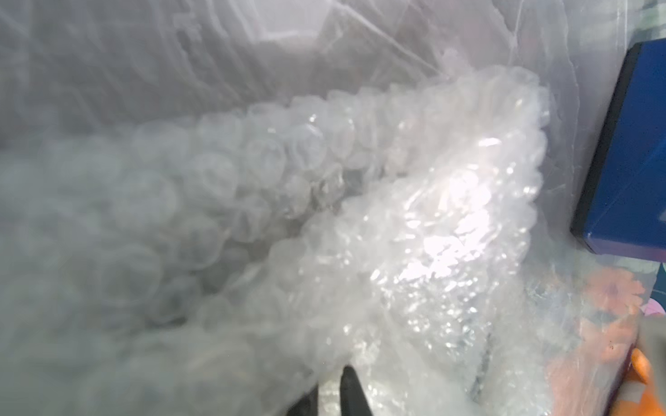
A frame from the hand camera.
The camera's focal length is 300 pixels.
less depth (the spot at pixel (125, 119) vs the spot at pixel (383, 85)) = The spot at pixel (125, 119).
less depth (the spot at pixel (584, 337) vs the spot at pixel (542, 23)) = The spot at pixel (542, 23).
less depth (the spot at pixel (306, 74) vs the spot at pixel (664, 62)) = The spot at pixel (306, 74).
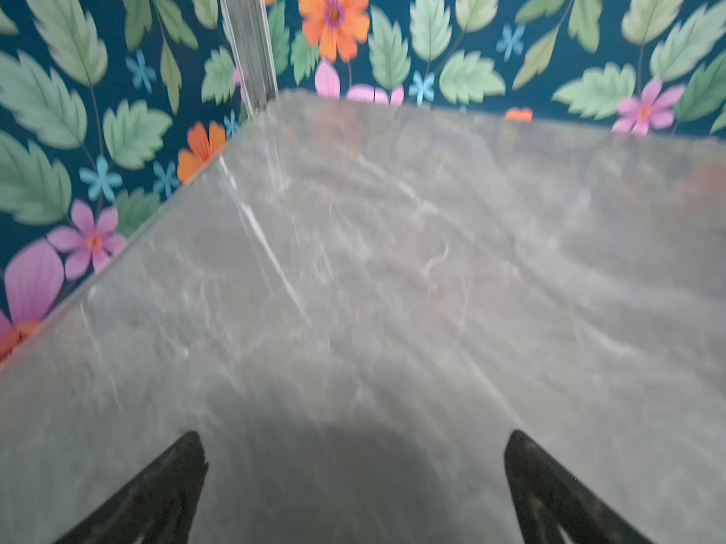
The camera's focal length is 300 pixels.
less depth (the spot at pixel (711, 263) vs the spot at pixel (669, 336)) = The spot at pixel (669, 336).
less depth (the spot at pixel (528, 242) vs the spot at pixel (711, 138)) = The spot at pixel (528, 242).
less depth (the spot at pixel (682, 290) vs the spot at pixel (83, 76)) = The spot at pixel (682, 290).
